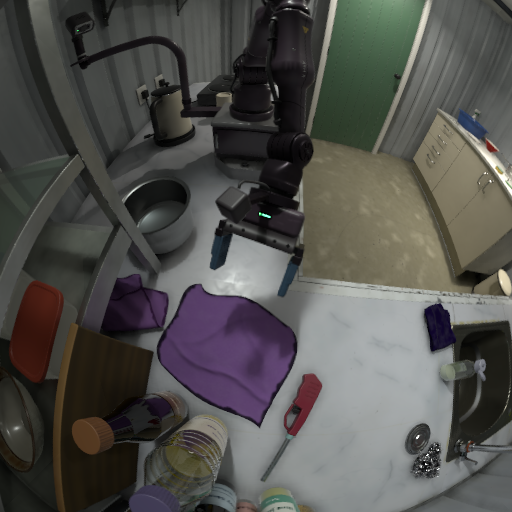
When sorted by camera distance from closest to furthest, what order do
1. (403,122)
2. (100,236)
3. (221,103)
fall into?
(100,236), (221,103), (403,122)

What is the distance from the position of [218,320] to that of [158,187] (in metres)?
0.368

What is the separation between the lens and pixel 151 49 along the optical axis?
0.633 meters

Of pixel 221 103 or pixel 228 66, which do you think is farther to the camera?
pixel 228 66

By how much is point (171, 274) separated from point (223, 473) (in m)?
0.451

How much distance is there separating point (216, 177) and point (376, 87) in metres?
2.117

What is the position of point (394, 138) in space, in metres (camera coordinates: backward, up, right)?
(-2.021, 1.418, 1.671)

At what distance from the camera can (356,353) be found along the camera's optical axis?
407mm

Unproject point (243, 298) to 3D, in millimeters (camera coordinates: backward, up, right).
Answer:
(-458, -90, -26)

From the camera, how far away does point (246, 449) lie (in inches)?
11.98

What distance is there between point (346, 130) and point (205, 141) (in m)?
1.989

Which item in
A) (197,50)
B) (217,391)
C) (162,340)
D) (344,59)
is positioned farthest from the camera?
(344,59)

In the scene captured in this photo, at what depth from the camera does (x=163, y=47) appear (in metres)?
0.707

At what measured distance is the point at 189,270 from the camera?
1.602ft

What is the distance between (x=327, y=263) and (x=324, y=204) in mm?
541

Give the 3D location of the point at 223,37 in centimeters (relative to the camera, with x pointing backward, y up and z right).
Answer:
(-134.5, 209.2, -31.1)

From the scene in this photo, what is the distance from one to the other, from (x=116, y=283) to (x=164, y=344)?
18.9 cm

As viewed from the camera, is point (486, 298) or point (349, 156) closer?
point (486, 298)

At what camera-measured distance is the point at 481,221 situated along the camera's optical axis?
3.461ft

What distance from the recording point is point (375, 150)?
6.999 feet

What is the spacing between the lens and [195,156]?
70.5 cm

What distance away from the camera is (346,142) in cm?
215.7

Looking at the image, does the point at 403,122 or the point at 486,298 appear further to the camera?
the point at 403,122
